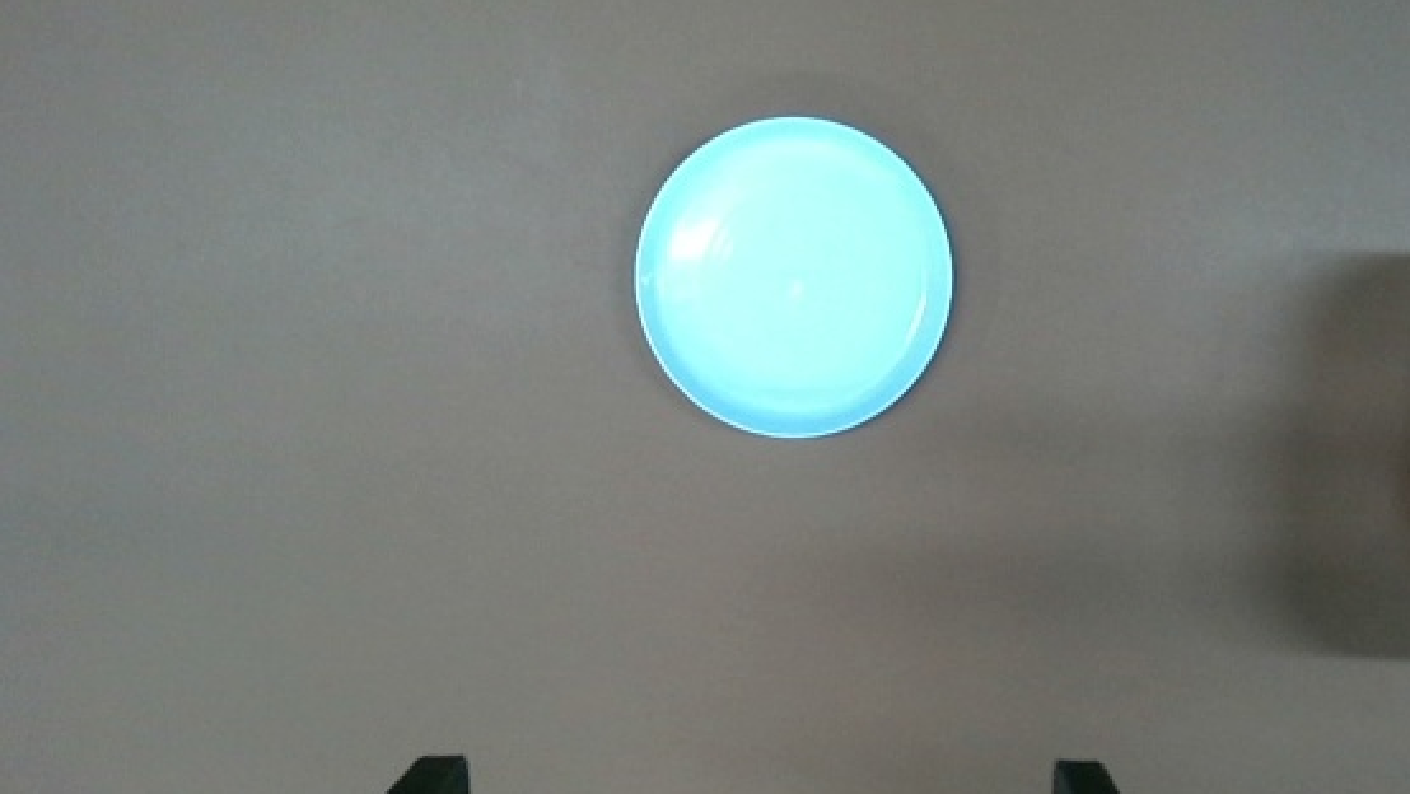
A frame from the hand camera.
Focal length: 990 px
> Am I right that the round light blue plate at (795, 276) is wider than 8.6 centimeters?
Yep.
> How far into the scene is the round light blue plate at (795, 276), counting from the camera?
23.2 inches, roughly.
